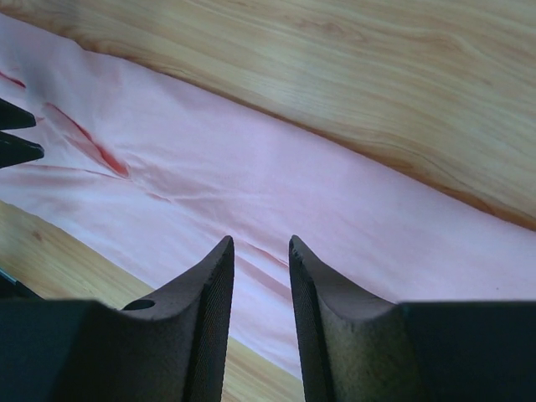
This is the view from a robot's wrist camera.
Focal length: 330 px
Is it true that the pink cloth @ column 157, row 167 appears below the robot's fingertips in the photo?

no

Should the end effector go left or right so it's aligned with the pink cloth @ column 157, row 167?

left

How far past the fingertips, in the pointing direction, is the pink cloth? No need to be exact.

12 cm

